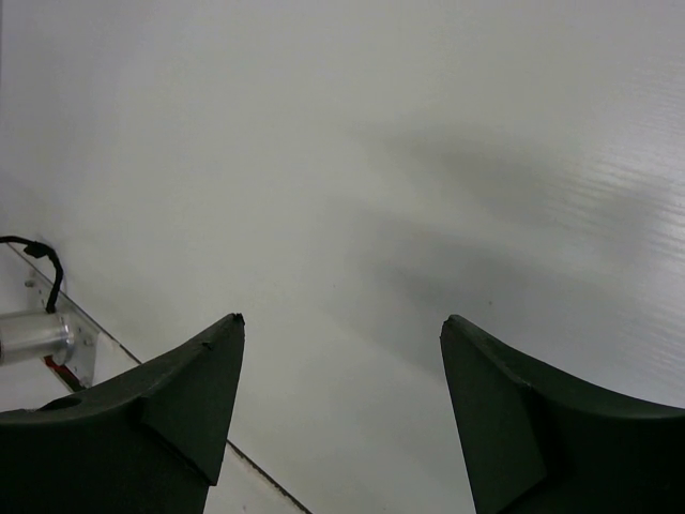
In terms of distance from the camera, does pixel (x=154, y=51) exceed pixel (x=79, y=384)?
Answer: no
Figure out whether pixel (x=181, y=82) or pixel (x=518, y=312) is nearer the camera. Answer in a sentence.
Answer: The closer one is pixel (x=518, y=312).
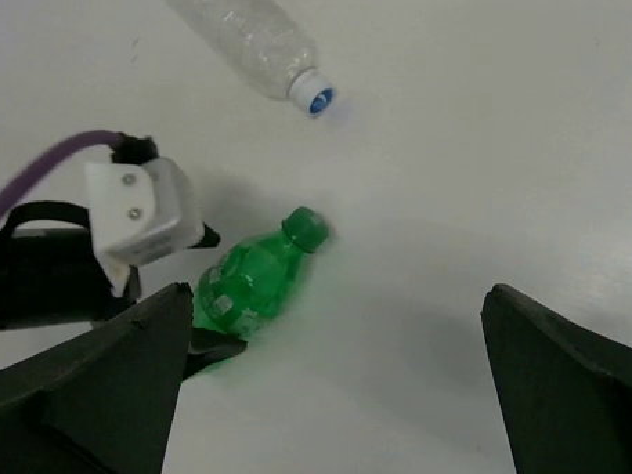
In terms of distance from the camera, does pixel (x=516, y=325) exceed pixel (x=8, y=362)?
Answer: no
Figure out whether pixel (x=234, y=105) or pixel (x=602, y=228) is nearer the camera. Answer in a sentence.
Answer: The closer one is pixel (x=602, y=228).
